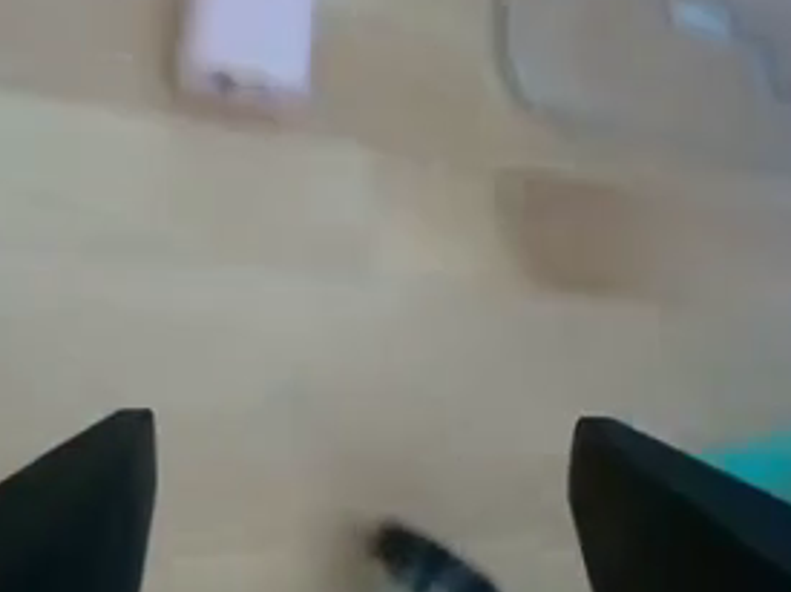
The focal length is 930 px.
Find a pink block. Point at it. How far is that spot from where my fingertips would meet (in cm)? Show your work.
Where the fingertips would meet: pixel (359, 454), depth: about 11.0 cm
Pink block: pixel (251, 21), depth: about 29.4 cm
Forward = object depth - fingertip depth = 29.4 - 11.0 = 18.4 cm
Right of the fingertips: about -1.7 cm
Down from the fingertips: about -10.4 cm
Straight-line distance = sqrt(forward^2 + right^2 + down^2) = sqrt(18.4^2 + (-1.7)^2 + (-10.4)^2) = 21.2 cm
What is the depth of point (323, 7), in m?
0.337
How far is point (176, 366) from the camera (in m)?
0.303
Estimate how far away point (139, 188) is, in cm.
30.3
